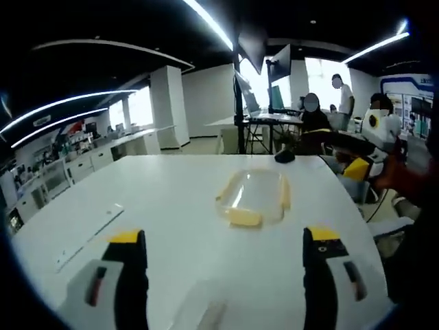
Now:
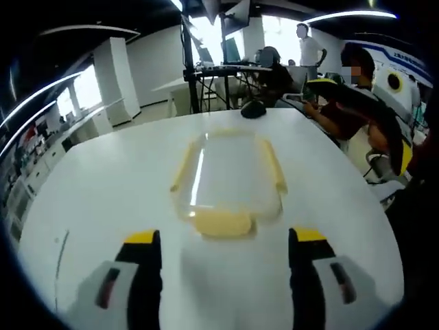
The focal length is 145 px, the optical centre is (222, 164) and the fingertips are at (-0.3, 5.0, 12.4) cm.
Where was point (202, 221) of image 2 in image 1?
[231, 214]
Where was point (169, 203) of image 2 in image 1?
[214, 206]
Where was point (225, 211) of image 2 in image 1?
[247, 211]
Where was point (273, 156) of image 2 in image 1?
[287, 188]
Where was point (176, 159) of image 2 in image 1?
[222, 183]
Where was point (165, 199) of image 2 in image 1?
[211, 204]
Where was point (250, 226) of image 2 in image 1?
[259, 221]
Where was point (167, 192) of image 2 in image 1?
[213, 200]
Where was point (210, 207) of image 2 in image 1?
[238, 208]
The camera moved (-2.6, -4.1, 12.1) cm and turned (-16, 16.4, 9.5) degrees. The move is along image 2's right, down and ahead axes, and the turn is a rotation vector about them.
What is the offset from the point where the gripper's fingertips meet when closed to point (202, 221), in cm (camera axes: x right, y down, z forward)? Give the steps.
Same point in image 1: (231, 214)
Lens distortion: small
Corrected for the turn = (231, 214) rotated by (16, -16.4, -9.5) degrees = (194, 173)
Parallax in y = 173 - 221 = -48 px
Pixels from centre = 173 - 164 = 9 px
Depth = (focal length * move down - pixels from centre * move ahead) / parallax = (145 * (-4.1) - 9 * 12.1) / (-48) = (-594.5 - 108.9) / (-48) = -703.4 / (-48) = 14.7 cm
Right of the camera ≈ -2.2 cm
Down from the camera ≈ 6.2 cm
From the fingertips = (right, down, depth) - fingertips = (-2.2, 6.2, 14.7) - (-0.3, 5.0, 12.4) = (-1.9, 1.2, 2.3) cm
Between the fingers? no
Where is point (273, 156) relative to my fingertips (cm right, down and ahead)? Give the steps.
Same point in image 1: (287, 188)
Lens distortion: too large to triangulate
Depth ≈ 22.8 cm
Right of the camera ≈ 8.4 cm
Down from the camera ≈ -1.3 cm
From the fingertips = (right, down, depth) - fingertips = (8.4, -1.3, 22.8) - (-0.3, 5.0, 12.4) = (8.7, -6.3, 10.4) cm
Between the fingers? no
